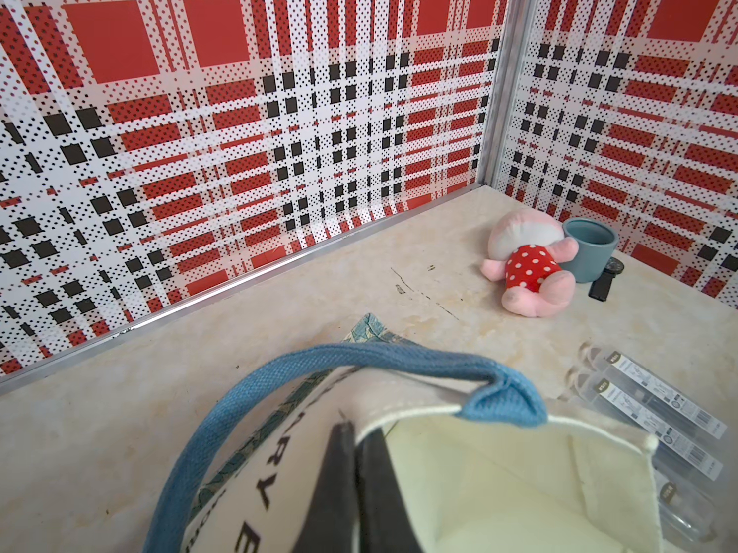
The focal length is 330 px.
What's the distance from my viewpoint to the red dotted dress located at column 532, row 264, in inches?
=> 19.0 inches
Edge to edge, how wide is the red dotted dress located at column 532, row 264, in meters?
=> 0.071 meters
